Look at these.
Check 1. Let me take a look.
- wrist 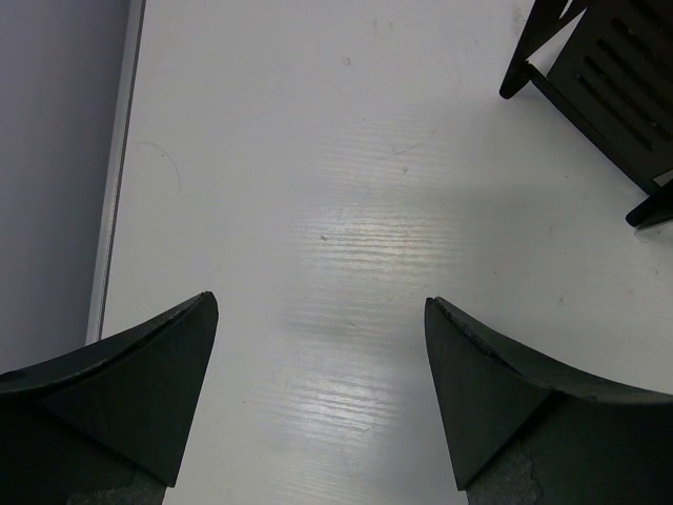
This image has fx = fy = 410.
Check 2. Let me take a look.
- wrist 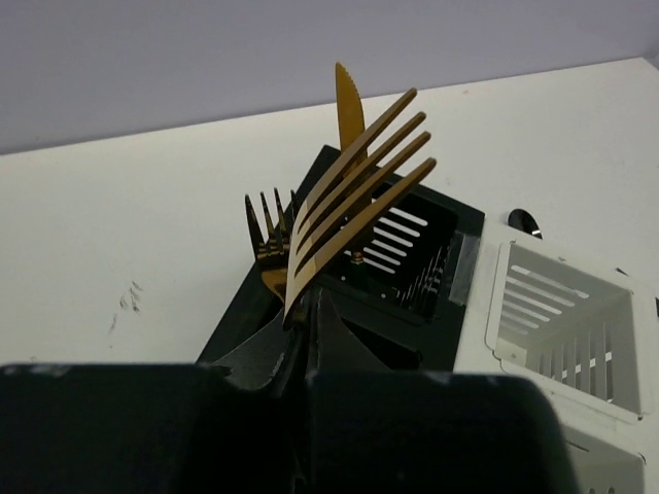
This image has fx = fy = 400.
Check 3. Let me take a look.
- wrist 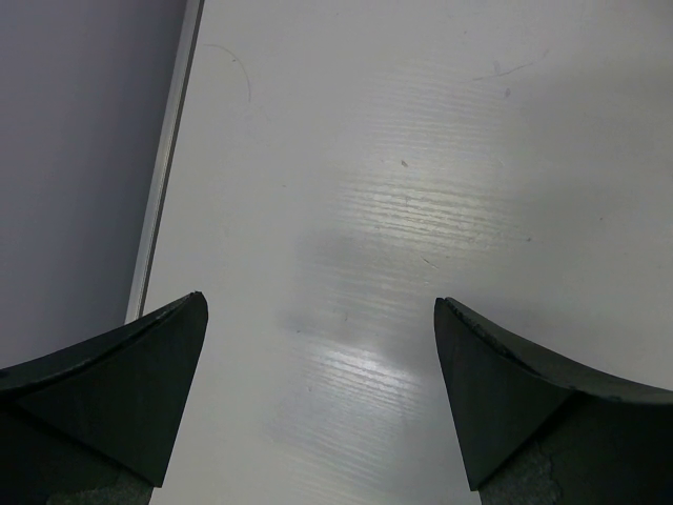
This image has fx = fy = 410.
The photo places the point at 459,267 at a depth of 22cm.
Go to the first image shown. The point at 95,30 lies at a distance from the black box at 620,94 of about 35cm.
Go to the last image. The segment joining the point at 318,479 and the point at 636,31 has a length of 29cm.
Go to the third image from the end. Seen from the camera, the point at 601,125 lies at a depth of 21cm.
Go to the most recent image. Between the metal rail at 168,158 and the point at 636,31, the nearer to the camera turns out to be the point at 636,31.
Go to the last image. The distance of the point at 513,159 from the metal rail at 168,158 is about 22cm.
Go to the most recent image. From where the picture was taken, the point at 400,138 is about 23cm away.
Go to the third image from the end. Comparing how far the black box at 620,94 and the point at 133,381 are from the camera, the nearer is the point at 133,381.
